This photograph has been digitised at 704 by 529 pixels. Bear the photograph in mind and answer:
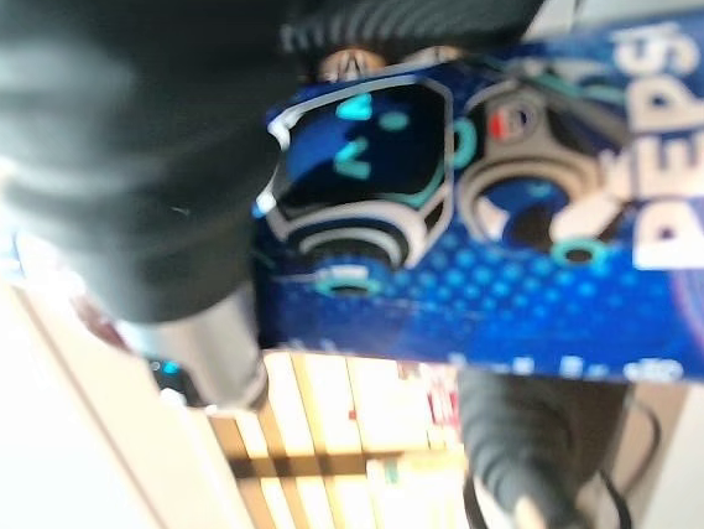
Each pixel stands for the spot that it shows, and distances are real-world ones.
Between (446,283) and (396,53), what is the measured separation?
0.200ft

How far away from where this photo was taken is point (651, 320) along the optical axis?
0.074m

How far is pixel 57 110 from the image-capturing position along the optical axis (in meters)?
0.043

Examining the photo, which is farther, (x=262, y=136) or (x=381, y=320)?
(x=381, y=320)

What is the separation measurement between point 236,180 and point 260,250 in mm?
26

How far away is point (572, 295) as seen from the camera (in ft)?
0.252

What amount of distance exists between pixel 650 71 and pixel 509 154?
23 millimetres

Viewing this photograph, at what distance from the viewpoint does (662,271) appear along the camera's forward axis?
0.230ft

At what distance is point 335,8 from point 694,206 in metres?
0.074

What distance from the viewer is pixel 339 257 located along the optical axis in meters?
0.079

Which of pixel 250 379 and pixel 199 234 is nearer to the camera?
pixel 199 234

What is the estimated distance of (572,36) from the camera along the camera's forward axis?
0.070 m

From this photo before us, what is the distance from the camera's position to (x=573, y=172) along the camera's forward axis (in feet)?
0.227

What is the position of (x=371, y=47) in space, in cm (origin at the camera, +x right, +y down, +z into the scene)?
(0.5, -5.3, 9.8)

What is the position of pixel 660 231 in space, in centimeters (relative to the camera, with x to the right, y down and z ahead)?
(5.0, -0.5, 6.7)

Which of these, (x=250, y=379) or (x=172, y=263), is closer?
(x=172, y=263)

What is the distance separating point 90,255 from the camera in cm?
5.8
